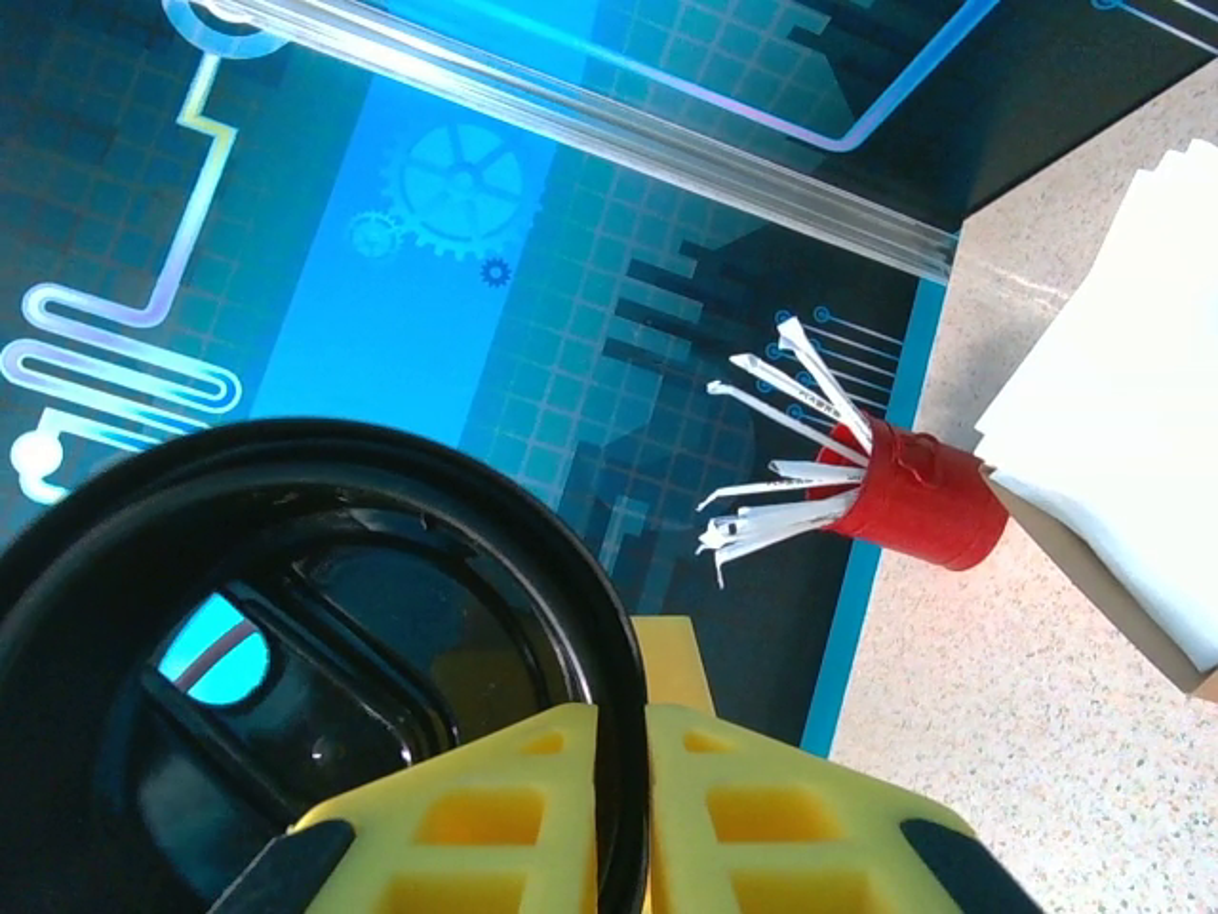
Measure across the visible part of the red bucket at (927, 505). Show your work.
Real size ≈ 8.4 cm
Edge pixels: (907, 552), (943, 444)
Apparent size = √((943 − 907)² + (552 − 444)²) = 114 px
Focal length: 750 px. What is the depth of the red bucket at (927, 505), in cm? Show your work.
Depth = focal length × real size ÷ apparent size = 750 × 8.4 ÷ 114 = 55.3 cm
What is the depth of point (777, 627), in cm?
75.5
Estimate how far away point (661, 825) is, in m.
0.064
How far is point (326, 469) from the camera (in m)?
0.095
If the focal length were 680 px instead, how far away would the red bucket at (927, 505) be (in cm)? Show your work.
Depth = focal length × real size ÷ apparent size = 680 × 8.4 ÷ 114 = 50.1 cm
